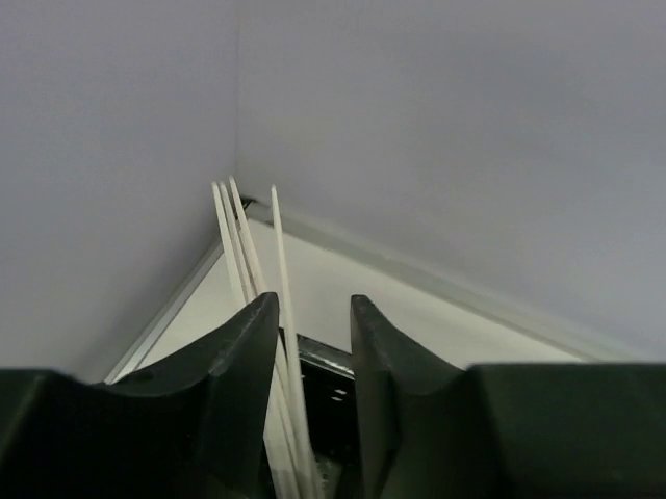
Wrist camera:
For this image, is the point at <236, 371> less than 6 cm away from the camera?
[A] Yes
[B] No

[B] No

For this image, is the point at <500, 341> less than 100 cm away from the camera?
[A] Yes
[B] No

[A] Yes

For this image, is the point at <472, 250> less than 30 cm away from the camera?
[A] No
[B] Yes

[A] No

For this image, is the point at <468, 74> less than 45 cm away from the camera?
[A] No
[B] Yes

[B] Yes

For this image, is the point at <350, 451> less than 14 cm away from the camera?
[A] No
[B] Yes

[A] No

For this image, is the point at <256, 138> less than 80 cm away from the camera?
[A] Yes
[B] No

[A] Yes

